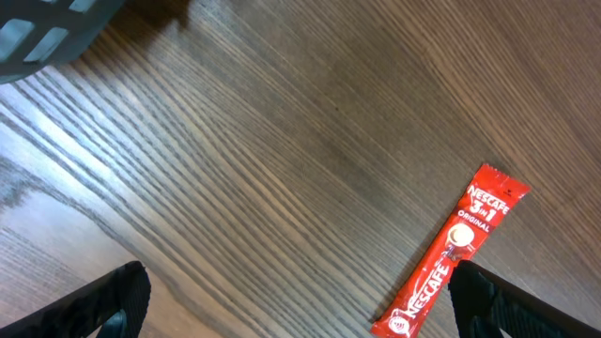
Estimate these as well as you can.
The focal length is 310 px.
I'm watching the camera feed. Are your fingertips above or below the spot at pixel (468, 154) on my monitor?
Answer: Below.
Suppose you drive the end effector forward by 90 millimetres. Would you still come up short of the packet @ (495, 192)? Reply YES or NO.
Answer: YES.
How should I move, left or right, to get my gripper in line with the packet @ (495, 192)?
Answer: right
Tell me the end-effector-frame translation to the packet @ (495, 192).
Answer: Right by 138 millimetres, down by 37 millimetres, forward by 117 millimetres.
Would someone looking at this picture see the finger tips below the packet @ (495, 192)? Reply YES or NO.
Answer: YES.
